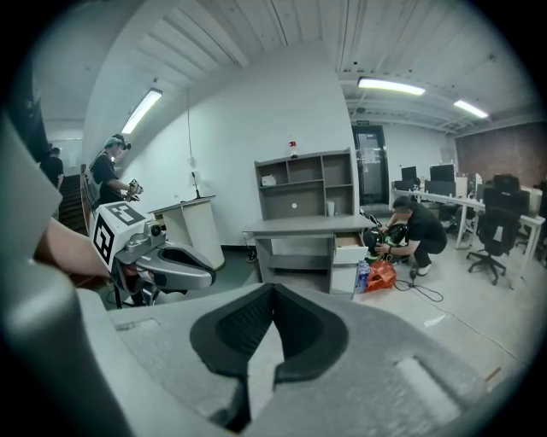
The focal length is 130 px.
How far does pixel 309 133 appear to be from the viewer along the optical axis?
1.091 metres

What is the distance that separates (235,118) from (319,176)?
117.0 centimetres

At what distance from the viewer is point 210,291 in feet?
3.098

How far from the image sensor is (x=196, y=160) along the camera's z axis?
152.1cm

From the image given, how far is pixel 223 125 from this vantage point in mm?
1300

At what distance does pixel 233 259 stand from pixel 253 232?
0.656 meters

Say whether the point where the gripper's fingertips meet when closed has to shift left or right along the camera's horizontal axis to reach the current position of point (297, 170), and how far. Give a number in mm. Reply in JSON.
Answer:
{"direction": "right", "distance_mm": 224}

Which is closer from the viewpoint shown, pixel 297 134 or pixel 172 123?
pixel 297 134

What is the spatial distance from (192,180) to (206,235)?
73.1 centimetres

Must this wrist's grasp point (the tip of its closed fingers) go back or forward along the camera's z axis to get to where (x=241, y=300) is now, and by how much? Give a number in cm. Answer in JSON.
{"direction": "back", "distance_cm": 3.1}

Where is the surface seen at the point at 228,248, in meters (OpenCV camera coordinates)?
(-0.647, 0.414, 1.708)

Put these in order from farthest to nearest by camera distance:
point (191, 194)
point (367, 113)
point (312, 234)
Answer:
point (367, 113) → point (191, 194) → point (312, 234)

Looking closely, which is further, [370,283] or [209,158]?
[209,158]

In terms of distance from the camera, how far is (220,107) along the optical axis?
4.101 ft

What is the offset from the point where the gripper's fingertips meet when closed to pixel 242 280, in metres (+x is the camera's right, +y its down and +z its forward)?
(-0.290, 0.502, 0.975)

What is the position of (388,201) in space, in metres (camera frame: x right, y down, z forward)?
(3.426, -0.549, 3.142)

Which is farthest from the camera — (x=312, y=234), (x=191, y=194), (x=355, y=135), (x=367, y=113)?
(x=355, y=135)

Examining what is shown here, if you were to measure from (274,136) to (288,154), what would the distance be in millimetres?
244

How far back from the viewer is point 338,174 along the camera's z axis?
1.126 m

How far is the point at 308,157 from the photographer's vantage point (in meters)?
1.047

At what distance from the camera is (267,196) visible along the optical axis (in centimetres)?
137.8

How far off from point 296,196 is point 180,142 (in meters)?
1.898

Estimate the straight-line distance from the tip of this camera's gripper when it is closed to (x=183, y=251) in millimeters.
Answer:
153

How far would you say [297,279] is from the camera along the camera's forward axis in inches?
55.24

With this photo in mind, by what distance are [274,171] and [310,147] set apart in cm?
43.1

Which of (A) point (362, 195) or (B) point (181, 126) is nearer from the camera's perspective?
(B) point (181, 126)

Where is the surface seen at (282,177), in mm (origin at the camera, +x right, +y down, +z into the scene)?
(74, -427, 1270)
